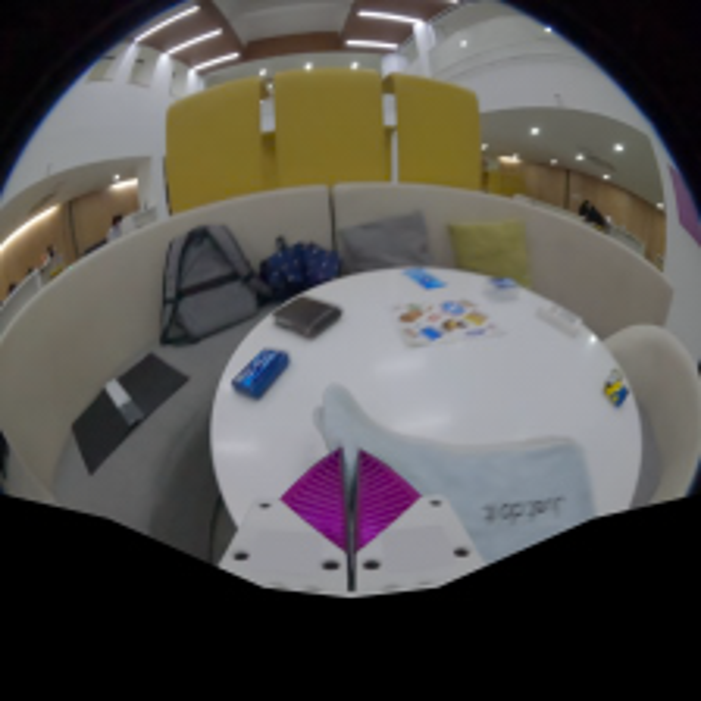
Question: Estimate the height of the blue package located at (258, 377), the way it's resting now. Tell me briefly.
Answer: It's 2.4 centimeters tall.

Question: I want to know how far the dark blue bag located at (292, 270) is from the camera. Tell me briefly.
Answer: 109.0 centimeters or so.

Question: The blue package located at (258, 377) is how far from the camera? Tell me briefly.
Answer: Estimated at 39.0 centimeters.

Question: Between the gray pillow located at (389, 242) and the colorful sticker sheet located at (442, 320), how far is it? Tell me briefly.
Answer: The distance is about 75.5 centimeters.

